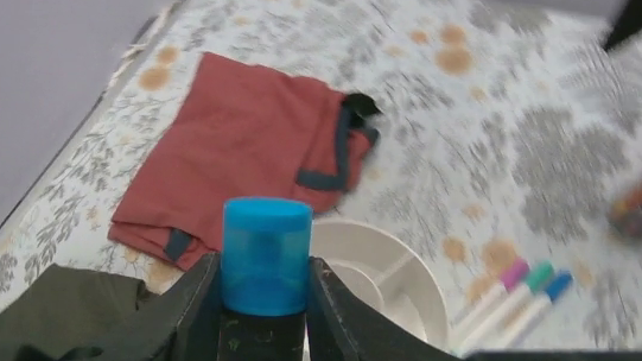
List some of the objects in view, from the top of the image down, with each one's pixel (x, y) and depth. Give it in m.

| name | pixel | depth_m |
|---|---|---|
| red cloth | [240, 130] | 0.476 |
| marker pen | [519, 270] | 0.391 |
| marker pen | [541, 272] | 0.387 |
| marker pen | [540, 304] | 0.378 |

